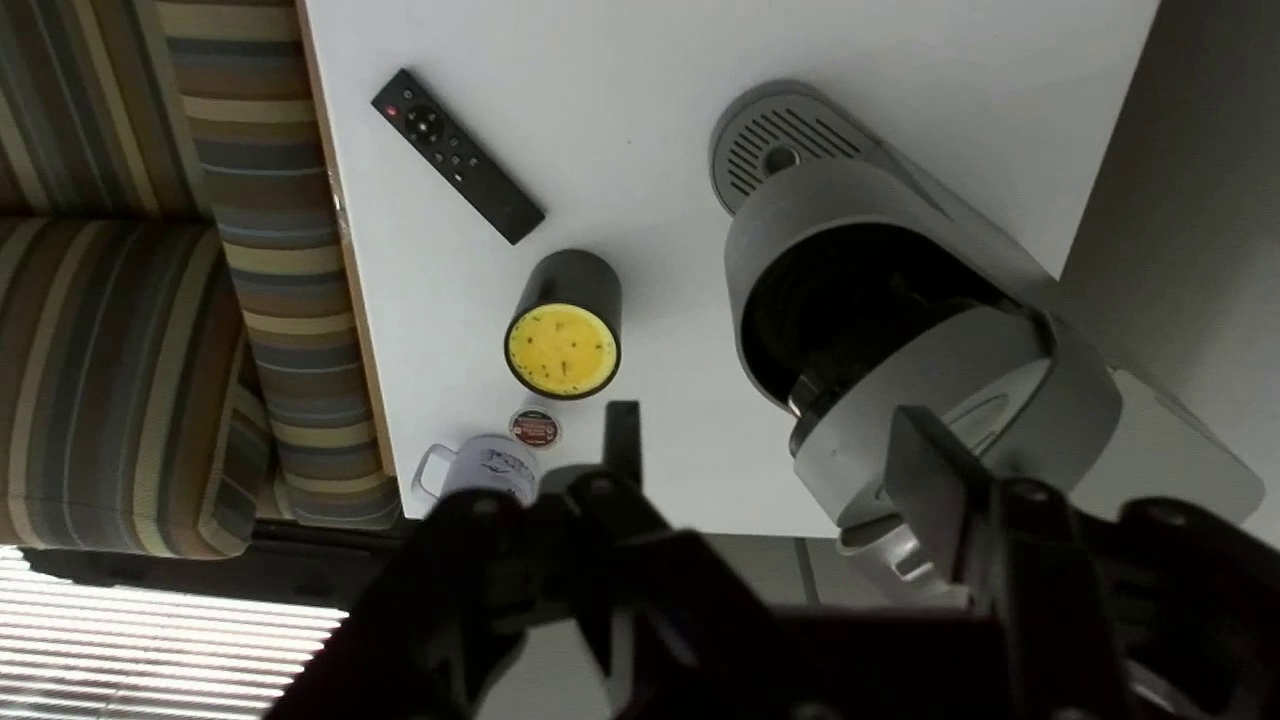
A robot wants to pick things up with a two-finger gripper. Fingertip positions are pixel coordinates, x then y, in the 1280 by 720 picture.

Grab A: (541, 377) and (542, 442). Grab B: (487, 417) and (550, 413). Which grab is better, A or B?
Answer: A

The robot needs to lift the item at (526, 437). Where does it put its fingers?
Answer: [[504, 403], [574, 417]]

